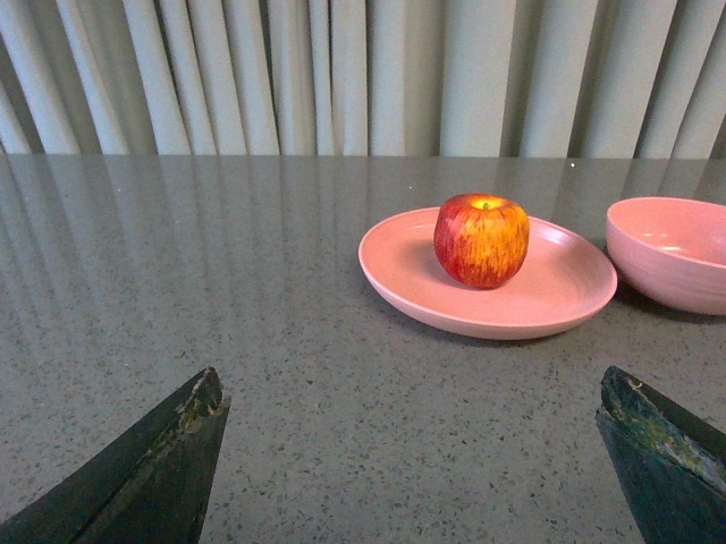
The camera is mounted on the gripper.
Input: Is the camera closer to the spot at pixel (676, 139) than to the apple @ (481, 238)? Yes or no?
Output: no
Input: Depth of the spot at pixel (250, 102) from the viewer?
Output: The camera is 0.673 meters from the spot at pixel (250, 102).
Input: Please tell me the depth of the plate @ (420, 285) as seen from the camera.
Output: Roughly 0.358 meters from the viewpoint.
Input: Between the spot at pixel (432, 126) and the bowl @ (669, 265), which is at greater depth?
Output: My answer is the spot at pixel (432, 126).
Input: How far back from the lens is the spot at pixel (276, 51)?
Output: 0.637 meters.
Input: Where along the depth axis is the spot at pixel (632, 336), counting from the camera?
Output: Roughly 0.308 meters from the viewpoint.
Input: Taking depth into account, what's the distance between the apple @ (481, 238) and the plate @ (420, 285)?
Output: Straight line: 0.065 meters.
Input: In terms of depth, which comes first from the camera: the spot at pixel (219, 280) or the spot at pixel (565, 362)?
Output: Going with the spot at pixel (565, 362).
